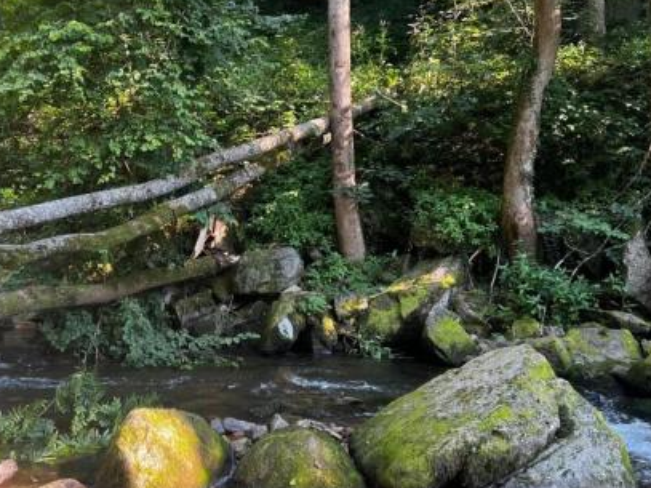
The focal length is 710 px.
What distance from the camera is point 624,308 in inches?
377

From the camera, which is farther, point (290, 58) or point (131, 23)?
point (290, 58)

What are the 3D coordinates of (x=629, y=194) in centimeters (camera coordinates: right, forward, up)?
(442, 1072, 73)

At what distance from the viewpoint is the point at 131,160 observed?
897 centimetres

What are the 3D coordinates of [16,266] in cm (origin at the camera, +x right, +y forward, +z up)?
(-305, 687, -22)

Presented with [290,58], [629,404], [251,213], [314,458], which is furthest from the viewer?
[290,58]

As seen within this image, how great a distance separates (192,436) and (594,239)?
277 inches

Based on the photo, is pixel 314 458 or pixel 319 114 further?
pixel 319 114

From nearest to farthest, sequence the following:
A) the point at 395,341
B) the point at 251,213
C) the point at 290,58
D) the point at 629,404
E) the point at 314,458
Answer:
the point at 314,458 < the point at 629,404 < the point at 395,341 < the point at 251,213 < the point at 290,58

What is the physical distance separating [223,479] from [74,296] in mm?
3975

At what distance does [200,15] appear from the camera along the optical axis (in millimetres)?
9256

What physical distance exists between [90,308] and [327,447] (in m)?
4.88

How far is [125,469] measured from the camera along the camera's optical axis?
16.3 ft

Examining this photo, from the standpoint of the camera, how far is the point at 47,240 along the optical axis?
722 cm

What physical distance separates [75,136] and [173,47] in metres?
1.70

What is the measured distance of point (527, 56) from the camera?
35.1 ft

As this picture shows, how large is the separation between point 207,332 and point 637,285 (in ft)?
19.1

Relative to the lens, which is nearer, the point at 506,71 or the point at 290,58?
the point at 506,71

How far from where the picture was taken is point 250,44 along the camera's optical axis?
32.0ft

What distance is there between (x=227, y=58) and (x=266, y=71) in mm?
1619

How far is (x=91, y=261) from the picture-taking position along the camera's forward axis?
9.29 meters

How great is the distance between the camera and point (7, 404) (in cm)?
749

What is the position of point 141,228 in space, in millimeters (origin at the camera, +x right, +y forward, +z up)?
(-2213, 8451, 193)
